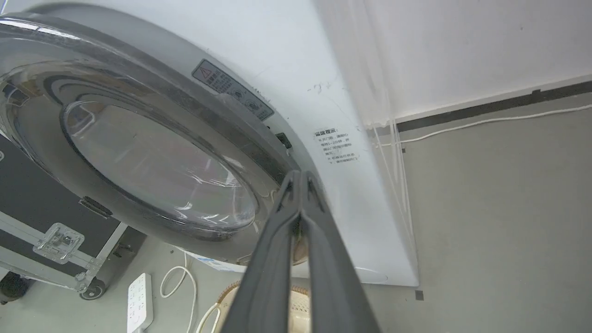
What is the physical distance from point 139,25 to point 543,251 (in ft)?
2.453

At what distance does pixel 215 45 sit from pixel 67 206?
3.759ft

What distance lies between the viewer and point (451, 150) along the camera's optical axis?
70.6cm

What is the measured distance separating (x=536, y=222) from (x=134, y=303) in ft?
4.240

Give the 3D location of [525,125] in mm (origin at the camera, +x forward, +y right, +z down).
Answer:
(638, 674, -112)

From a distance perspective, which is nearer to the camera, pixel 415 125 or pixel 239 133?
pixel 239 133

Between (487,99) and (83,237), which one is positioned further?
(83,237)

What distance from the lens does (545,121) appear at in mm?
614

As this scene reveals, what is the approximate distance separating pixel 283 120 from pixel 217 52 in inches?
3.07

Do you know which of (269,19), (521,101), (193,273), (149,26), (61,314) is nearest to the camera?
(269,19)

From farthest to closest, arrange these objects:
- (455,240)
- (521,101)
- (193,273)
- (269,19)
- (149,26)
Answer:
(193,273), (521,101), (455,240), (149,26), (269,19)

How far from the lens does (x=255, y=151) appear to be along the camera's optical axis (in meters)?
0.177

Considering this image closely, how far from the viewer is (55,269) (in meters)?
0.812

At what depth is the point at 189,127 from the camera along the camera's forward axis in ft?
0.551

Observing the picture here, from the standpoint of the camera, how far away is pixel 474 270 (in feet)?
1.575

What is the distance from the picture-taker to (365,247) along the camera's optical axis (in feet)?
1.223

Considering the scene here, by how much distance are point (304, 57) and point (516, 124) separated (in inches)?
32.21

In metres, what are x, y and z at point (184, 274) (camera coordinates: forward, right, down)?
(0.873, -0.427, 0.433)

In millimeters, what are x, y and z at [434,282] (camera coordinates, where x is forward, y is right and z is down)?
(502, 314, 268)

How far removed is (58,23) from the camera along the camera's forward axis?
14.0 cm

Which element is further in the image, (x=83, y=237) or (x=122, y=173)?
(x=83, y=237)

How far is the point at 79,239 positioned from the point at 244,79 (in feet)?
3.826

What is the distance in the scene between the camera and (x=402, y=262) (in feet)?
1.294
